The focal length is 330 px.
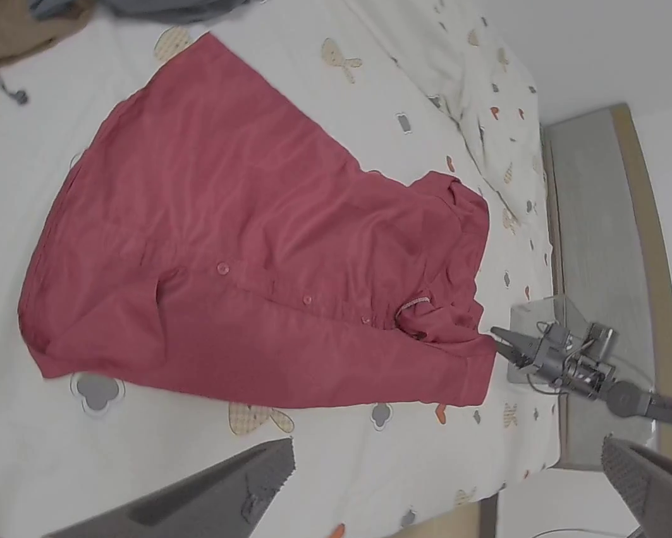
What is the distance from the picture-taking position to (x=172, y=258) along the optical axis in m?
0.315

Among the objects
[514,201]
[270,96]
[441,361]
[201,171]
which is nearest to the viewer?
[201,171]

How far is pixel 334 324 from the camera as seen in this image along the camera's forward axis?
41.8cm

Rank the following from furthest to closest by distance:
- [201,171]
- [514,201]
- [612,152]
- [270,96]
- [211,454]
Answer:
[612,152] → [514,201] → [270,96] → [201,171] → [211,454]

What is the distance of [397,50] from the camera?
0.594 meters

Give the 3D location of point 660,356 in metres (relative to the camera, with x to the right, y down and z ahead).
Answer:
(1.016, 0.287, 0.685)

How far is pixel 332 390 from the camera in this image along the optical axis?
39.5 cm

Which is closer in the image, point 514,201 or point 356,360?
point 356,360

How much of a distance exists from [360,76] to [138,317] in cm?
49.1

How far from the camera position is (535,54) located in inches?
37.19

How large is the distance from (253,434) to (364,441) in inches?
6.20

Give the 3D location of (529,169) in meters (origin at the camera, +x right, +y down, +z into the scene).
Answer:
(0.559, -0.312, 0.842)

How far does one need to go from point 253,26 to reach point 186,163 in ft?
0.778

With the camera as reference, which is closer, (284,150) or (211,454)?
(211,454)

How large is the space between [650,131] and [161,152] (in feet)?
5.579

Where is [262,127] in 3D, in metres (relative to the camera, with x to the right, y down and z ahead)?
(-0.094, -0.165, 0.386)

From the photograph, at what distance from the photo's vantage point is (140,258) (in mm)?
297

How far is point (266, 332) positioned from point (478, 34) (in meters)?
0.964

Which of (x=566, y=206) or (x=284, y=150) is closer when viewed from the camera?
(x=284, y=150)

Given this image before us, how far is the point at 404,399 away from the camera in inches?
17.21

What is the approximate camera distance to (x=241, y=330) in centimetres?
34.5

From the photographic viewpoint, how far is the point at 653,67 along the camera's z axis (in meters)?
0.754

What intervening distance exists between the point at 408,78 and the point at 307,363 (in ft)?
1.933
